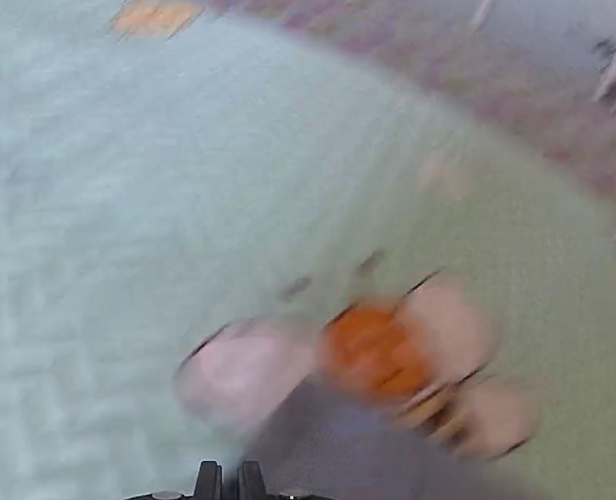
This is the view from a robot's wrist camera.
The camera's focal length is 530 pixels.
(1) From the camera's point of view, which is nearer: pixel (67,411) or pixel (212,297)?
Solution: pixel (67,411)
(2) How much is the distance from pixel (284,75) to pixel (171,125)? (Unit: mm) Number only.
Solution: 176
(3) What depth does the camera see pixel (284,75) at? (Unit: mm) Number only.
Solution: 518
